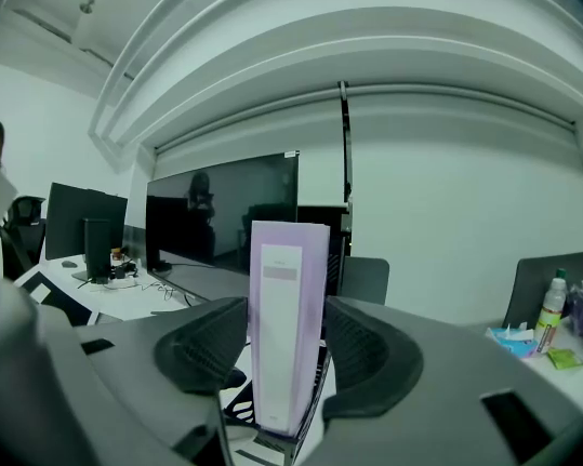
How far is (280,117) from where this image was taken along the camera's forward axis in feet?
2.48

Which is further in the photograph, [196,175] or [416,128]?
[416,128]

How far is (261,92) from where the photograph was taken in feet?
2.24

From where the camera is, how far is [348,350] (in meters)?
0.07

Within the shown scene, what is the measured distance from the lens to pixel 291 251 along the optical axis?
9.3 cm

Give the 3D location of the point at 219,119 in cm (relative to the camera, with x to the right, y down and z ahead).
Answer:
(-48.8, -75.6, 88.8)

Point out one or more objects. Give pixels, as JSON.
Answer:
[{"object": "file holder", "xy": [267, 435]}]

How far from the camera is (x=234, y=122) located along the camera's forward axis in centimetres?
87.4

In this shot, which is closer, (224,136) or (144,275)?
(144,275)

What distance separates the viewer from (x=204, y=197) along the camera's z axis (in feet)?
1.21

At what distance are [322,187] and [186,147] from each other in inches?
45.19

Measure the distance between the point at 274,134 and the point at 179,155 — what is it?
2.999 feet

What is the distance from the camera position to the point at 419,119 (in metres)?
0.51

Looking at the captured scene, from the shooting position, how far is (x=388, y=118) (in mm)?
564

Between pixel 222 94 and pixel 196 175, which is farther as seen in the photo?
pixel 222 94

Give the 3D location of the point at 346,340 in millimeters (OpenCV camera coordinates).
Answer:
(27, 54, 73)

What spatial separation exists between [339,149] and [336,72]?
0.38 metres

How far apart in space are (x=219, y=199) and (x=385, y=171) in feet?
2.07
